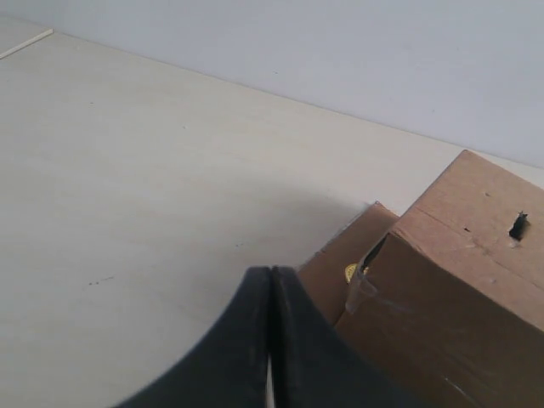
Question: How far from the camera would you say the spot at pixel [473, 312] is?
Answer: 25cm

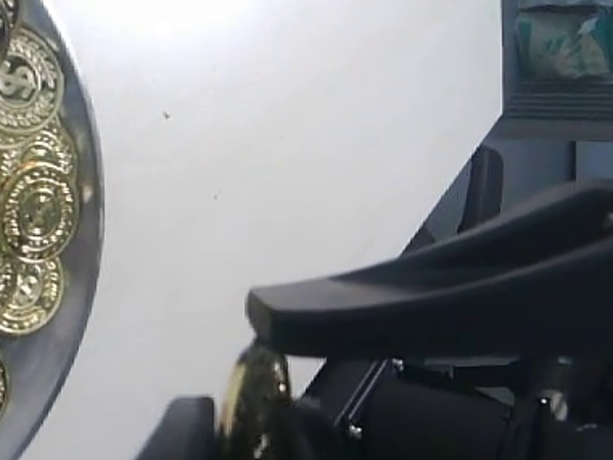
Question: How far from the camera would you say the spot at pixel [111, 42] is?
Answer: 30cm

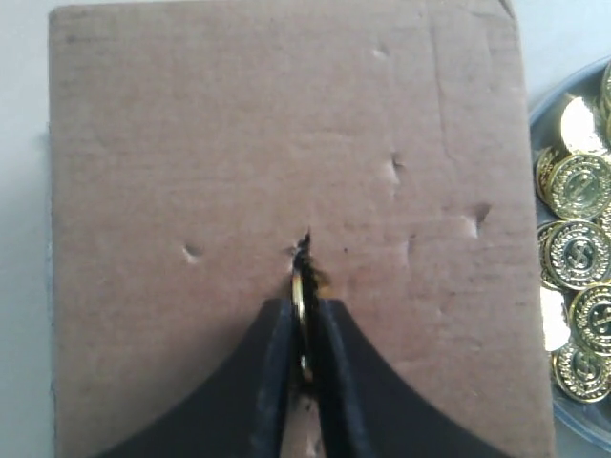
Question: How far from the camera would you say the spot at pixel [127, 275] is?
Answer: 13cm

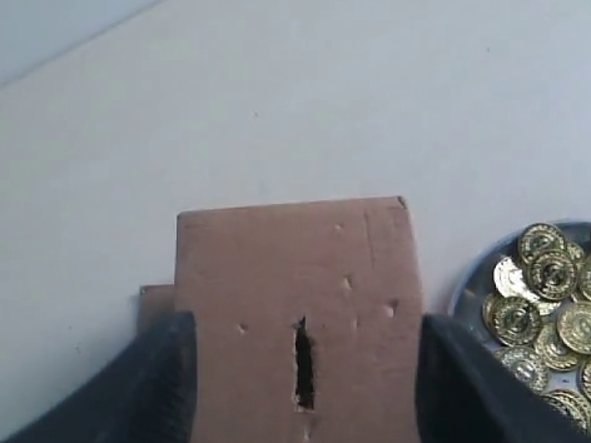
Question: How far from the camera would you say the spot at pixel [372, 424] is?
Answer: 30cm

